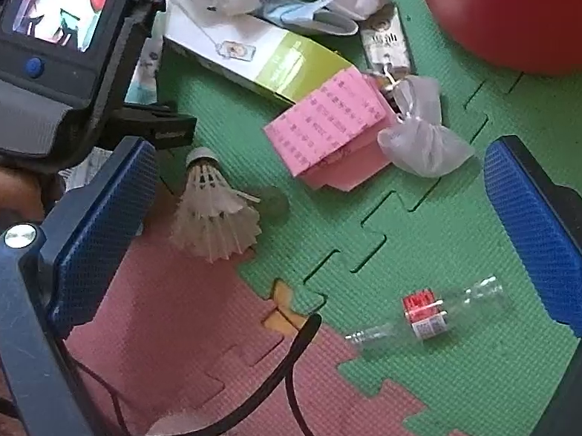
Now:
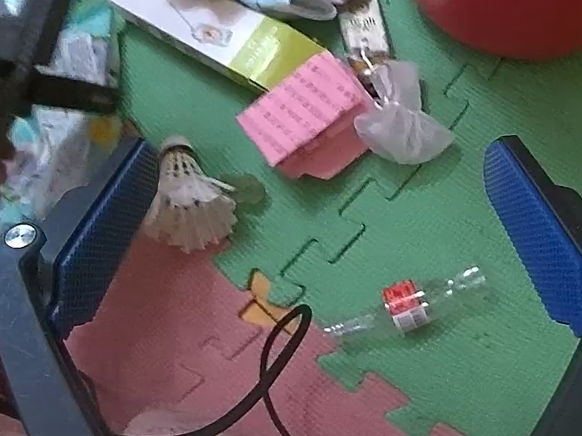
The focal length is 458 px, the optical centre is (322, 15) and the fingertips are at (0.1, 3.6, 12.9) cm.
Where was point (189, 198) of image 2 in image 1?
[214, 209]
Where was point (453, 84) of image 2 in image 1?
[472, 99]
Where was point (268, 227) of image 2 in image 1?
[291, 237]
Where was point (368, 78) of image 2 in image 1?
[390, 93]
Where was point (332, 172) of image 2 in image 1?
[354, 184]
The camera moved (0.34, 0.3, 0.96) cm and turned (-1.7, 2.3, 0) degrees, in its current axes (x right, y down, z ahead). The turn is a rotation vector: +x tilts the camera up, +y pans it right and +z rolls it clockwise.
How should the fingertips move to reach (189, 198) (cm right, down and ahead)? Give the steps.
Same point in image 1: (214, 209)
Lens distortion: too large to triangulate
Estimated depth ≈ 26.3 cm
Right of the camera ≈ -8.4 cm
Down from the camera ≈ 11.5 cm
Offset = (right, down, depth) - fingertips = (-8.4, 11.5, 26.3) - (0.1, 3.6, 12.9) = (-8.5, 7.9, 13.4) cm
Between the fingers? no
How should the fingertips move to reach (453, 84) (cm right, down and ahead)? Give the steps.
Same point in image 1: (472, 99)
Lens distortion: small
Corrected for the turn = (472, 99) rotated by (1.7, -2.3, 0) degrees = (451, 84)
Shift in x = 451 - 453 = -2 px, too small to triangulate
Estimated depth ≈ 34.0 cm
Right of the camera ≈ 10.0 cm
Down from the camera ≈ 5.3 cm
Offset = (right, down, depth) - fingertips = (10.0, 5.3, 34.0) - (0.1, 3.6, 12.9) = (9.9, 1.7, 21.1) cm
Between the fingers? no
